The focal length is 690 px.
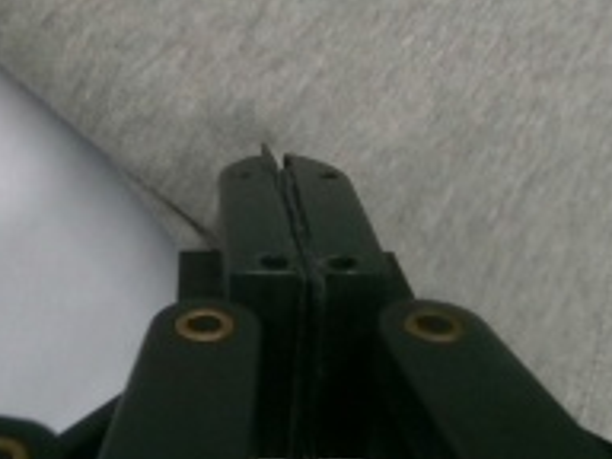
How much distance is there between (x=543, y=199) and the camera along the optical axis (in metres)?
0.15

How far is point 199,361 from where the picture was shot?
0.220 feet

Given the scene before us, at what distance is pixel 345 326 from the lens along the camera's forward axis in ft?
0.26

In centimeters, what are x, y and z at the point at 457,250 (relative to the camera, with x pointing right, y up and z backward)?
(2.7, -0.4, -13.3)

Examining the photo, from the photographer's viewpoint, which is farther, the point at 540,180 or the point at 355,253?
the point at 540,180

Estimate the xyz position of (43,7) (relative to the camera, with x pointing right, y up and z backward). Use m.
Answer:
(-0.045, 0.038, -0.111)

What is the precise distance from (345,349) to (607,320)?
0.08 m

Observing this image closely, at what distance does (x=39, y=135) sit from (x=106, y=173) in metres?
0.02

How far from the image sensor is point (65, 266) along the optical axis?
115 millimetres

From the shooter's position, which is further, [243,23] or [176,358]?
[243,23]

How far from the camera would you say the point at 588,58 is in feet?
0.58

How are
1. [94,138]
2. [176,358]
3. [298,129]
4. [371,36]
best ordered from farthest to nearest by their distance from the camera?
[371,36], [298,129], [94,138], [176,358]

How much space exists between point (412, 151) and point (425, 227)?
0.055 feet

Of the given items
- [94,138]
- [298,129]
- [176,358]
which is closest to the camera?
[176,358]

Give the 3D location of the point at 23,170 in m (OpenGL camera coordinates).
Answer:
(-0.050, 0.010, -0.116)

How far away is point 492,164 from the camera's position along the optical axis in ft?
0.48

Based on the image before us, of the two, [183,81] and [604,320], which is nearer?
[183,81]

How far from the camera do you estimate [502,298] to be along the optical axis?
0.13 metres

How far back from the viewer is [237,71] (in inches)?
5.00

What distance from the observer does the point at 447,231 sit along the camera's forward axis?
13.4 centimetres

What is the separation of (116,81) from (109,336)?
43 mm

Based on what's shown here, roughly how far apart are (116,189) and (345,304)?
0.05 meters
